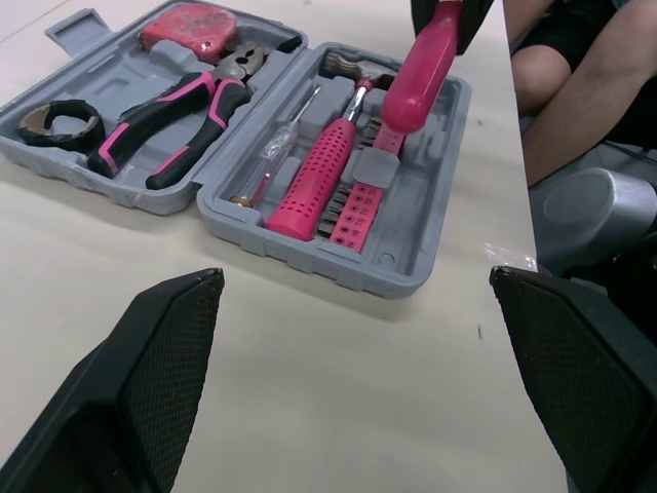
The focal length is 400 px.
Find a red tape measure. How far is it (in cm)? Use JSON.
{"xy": [190, 26], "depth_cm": 28.8}
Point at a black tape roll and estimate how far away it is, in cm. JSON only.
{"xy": [56, 122], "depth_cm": 21.7}
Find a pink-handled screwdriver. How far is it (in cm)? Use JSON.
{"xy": [421, 67], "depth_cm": 16.5}
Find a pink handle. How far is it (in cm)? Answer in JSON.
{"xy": [313, 174], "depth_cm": 21.0}
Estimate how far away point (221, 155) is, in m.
0.21
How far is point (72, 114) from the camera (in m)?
0.22
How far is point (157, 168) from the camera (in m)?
0.20
